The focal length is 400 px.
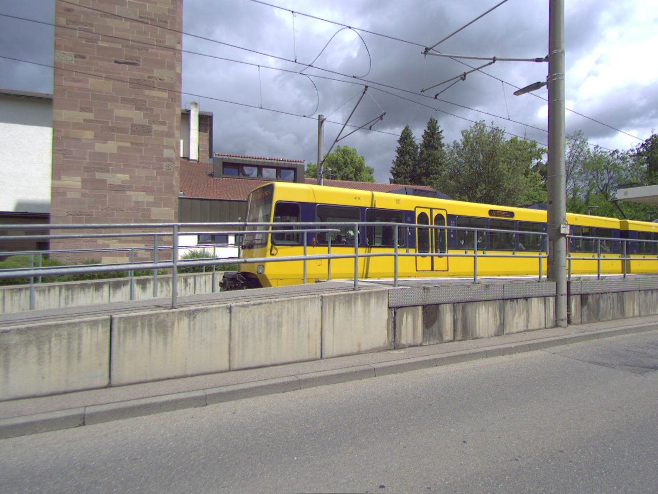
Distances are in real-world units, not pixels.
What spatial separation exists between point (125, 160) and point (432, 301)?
17.6 metres

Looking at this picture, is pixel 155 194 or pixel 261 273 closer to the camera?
pixel 261 273

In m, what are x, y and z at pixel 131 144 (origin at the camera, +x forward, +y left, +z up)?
(19.28, 9.24, 4.60)

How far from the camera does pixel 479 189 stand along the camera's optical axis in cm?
2848

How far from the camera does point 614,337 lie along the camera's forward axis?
7.12 metres

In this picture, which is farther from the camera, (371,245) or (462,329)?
(371,245)

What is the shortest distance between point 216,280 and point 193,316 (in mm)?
9262

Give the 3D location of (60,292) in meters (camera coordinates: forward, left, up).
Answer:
(11.38, 7.41, -1.22)

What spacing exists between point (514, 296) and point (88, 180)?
61.4 feet

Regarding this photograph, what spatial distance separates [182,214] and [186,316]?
64.9 ft

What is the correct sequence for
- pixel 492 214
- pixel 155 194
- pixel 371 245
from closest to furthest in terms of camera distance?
pixel 371 245
pixel 492 214
pixel 155 194

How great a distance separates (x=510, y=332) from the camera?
279 inches

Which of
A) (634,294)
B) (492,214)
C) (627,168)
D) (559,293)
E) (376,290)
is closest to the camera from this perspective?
(376,290)

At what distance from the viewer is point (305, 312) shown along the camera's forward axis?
5.16 m

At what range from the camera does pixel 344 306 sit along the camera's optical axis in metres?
5.44

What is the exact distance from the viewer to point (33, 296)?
36.4ft

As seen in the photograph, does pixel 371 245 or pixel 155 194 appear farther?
pixel 155 194

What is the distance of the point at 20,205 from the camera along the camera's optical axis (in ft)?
111

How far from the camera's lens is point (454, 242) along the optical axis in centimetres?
1392

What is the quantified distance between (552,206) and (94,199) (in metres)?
18.6

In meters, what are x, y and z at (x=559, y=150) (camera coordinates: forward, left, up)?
(7.82, -4.52, 1.81)

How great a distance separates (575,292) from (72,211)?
1970cm

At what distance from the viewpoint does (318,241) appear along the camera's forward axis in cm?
1391
